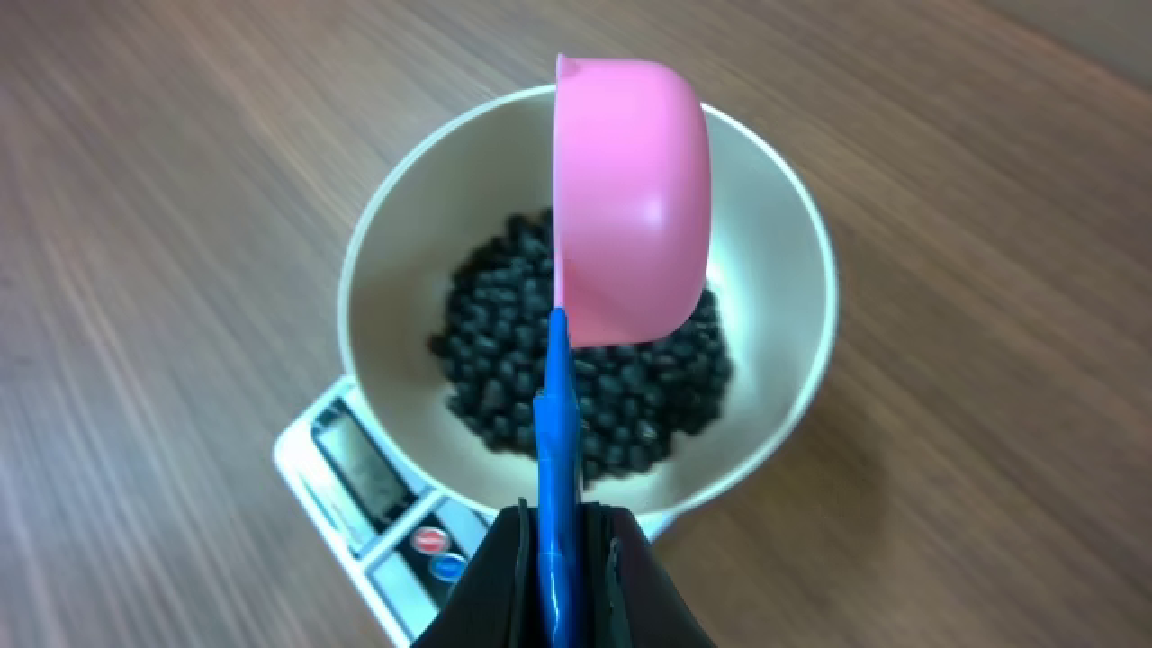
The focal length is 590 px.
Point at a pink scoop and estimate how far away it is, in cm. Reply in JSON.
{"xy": [630, 134], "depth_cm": 12.5}
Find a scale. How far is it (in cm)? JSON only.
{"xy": [402, 533], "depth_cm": 25.5}
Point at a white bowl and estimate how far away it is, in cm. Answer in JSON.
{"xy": [470, 179], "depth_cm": 24.7}
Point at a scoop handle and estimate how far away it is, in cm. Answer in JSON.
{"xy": [553, 405], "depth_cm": 9.0}
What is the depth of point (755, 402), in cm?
21.5
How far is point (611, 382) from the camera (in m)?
0.226
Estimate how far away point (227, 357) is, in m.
0.320
